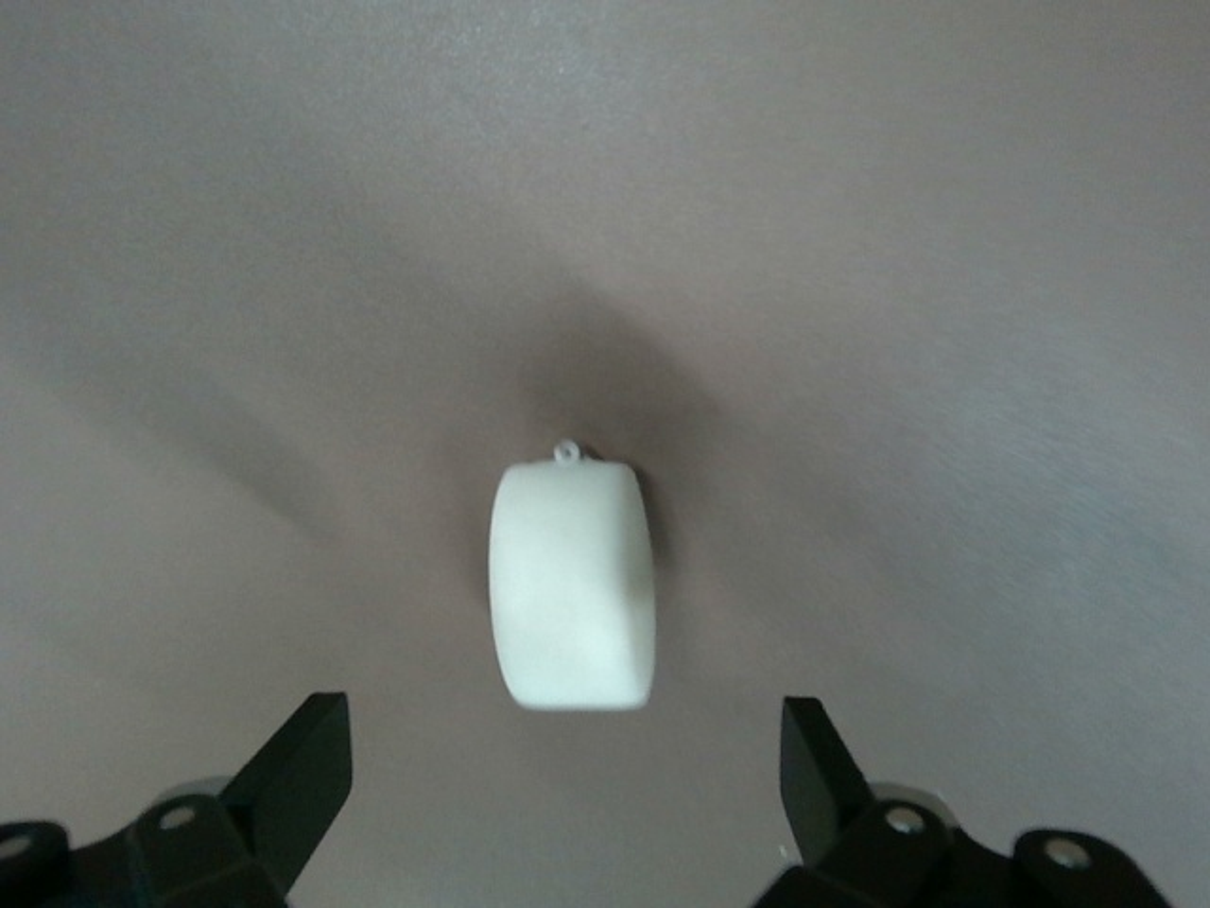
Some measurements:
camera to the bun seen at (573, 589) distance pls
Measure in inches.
The camera is 6.6 in from the bun seen at (573, 589).

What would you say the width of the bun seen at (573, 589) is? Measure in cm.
I'd estimate 4.0 cm.

